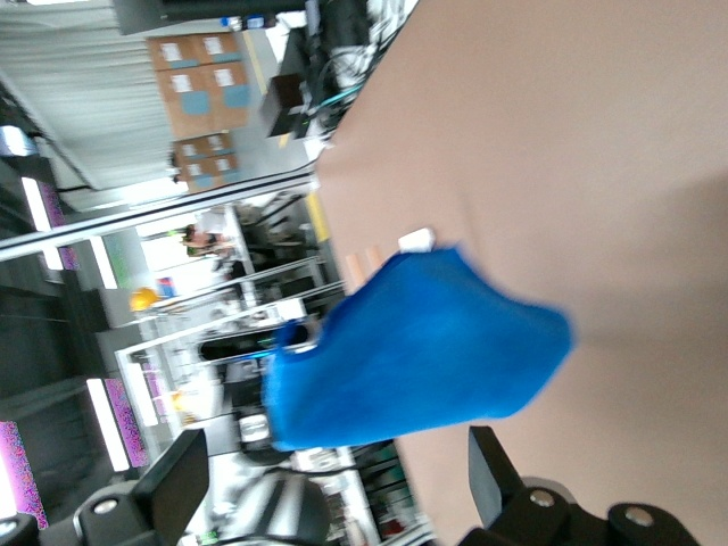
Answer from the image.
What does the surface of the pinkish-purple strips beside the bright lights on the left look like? Speckled with tiny coloured dots
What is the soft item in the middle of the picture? A blue cloth
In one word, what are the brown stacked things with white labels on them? Boxes
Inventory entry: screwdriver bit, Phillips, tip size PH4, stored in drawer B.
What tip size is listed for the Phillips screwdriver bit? The Phillips screwdriver bit is listed as tip size PH4.
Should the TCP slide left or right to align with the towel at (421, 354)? Right
